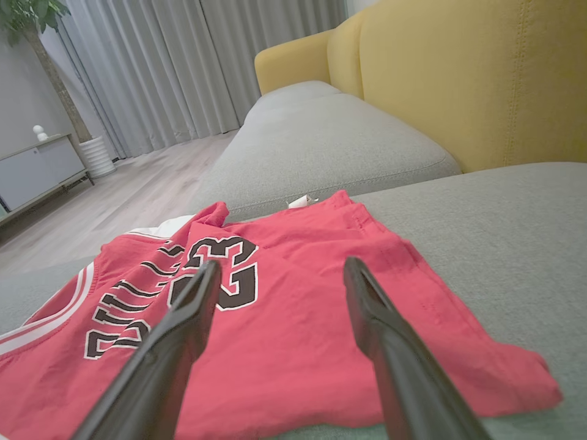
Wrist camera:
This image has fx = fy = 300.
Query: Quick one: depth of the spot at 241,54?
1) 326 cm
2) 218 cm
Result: 1) 326 cm
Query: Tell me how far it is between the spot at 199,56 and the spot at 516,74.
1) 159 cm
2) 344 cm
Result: 2) 344 cm
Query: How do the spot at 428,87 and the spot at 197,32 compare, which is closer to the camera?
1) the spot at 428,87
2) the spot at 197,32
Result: 1) the spot at 428,87
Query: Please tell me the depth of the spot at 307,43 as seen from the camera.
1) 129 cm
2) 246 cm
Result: 2) 246 cm
